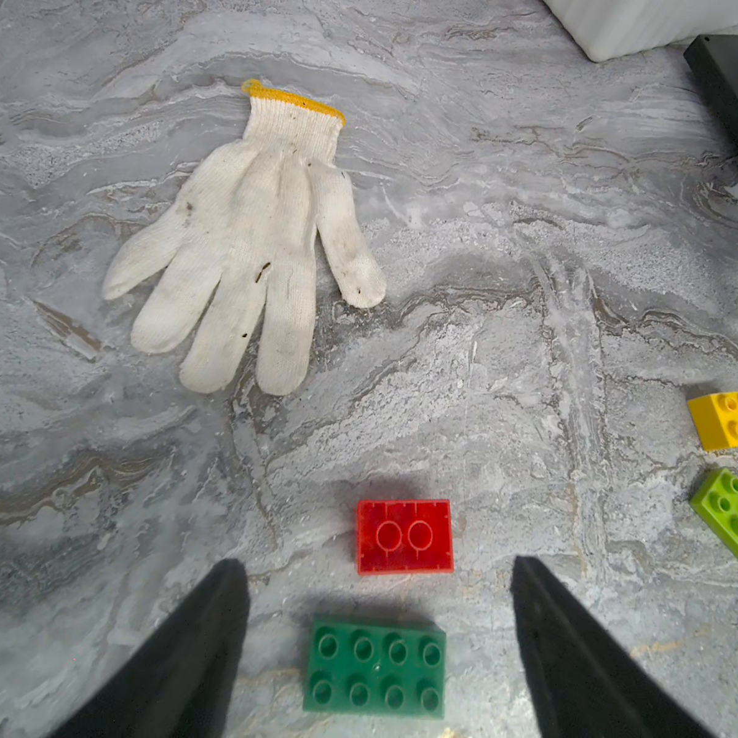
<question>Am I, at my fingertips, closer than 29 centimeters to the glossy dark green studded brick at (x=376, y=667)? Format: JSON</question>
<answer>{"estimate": true}</answer>
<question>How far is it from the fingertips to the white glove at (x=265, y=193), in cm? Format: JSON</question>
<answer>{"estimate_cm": 24.4}</answer>
